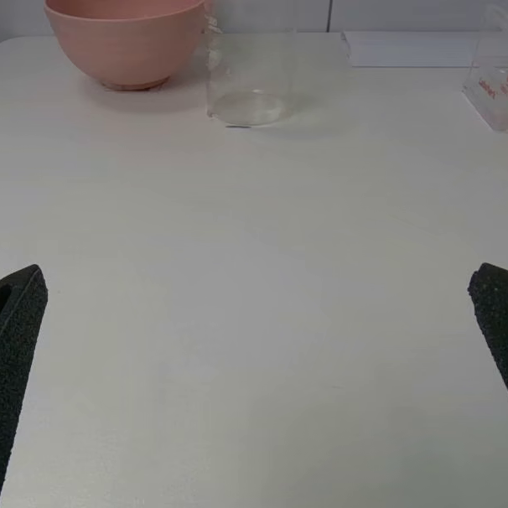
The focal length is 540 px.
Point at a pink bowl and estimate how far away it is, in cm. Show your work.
Pixel: (129, 38)
Edge pixels: (60, 45), (196, 45)
Size in pixels = 196 - 60 = 136 px
Actual size ≈ 12.2 cm
Distance = focal length × actual size / size in pixels = 540 × 12.2 / 136 = 48.4 cm
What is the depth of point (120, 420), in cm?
25.3
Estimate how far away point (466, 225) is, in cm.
34.9
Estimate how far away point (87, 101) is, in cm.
48.8
